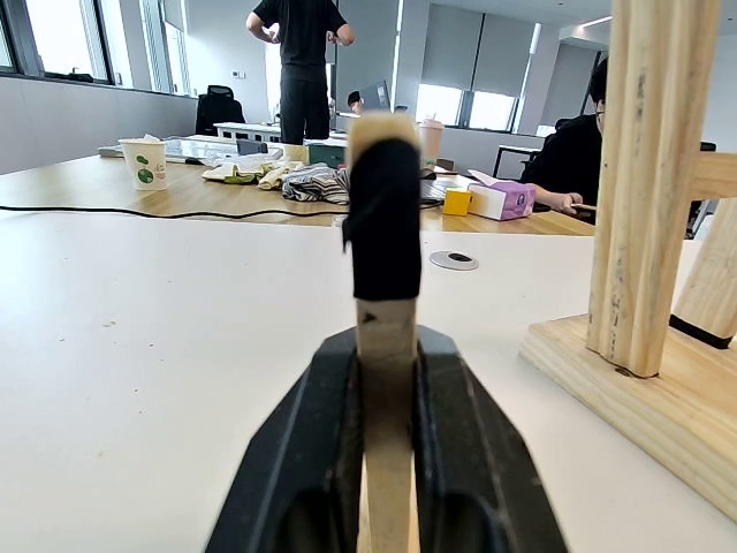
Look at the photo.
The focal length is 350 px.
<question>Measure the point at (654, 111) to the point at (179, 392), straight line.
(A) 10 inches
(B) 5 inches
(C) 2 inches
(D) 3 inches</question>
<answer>A</answer>
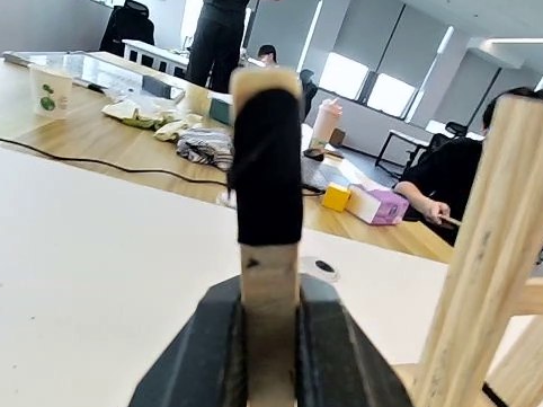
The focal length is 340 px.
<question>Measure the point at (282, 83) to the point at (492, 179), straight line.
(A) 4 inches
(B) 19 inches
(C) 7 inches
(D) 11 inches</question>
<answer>C</answer>
